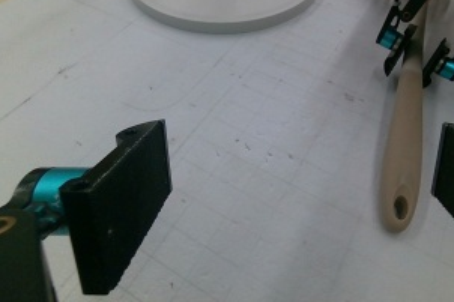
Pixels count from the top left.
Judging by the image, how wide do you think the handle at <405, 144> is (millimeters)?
Best guess: 21 mm.
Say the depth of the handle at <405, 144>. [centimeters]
It's roughly 21.4 cm from the lens.
